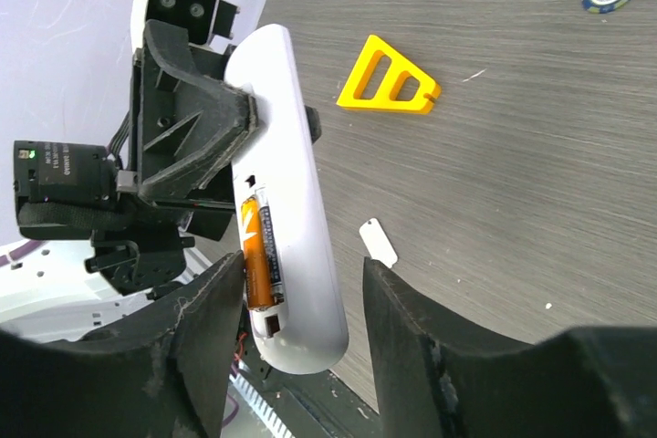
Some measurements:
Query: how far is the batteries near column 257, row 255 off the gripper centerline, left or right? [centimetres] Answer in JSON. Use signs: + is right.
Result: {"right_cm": -1.7}
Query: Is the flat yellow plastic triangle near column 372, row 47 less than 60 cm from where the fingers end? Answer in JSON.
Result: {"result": true}
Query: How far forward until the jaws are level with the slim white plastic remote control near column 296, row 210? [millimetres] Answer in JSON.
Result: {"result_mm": 10}
